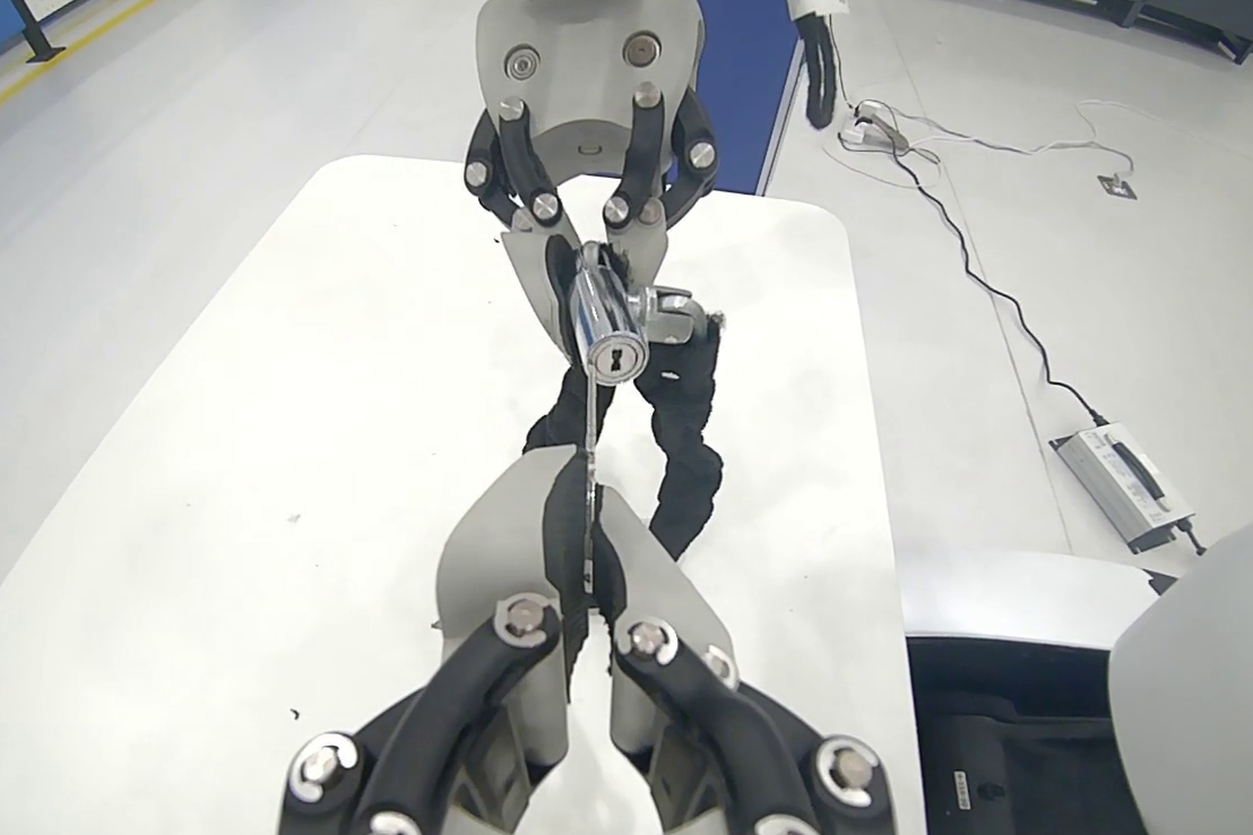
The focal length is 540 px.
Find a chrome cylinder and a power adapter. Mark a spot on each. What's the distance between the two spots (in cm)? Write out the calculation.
Chrome cylinder: pixel (604, 326), depth ≈ 15.2 cm
Power adapter: pixel (1125, 492), depth ≈ 102.5 cm
Offset in the image plane ≈ 107.2 cm
Depth offset = 102.5 - 15.2 = 87.3 cm
Straight-line distance = sqrt(offset in the image plane^2 + depth offset^2) = sqrt(107.2^2 + 87.3^2) = 138.3 cm
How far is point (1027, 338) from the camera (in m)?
1.369
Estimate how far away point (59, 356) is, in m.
1.290
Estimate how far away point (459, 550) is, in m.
0.107
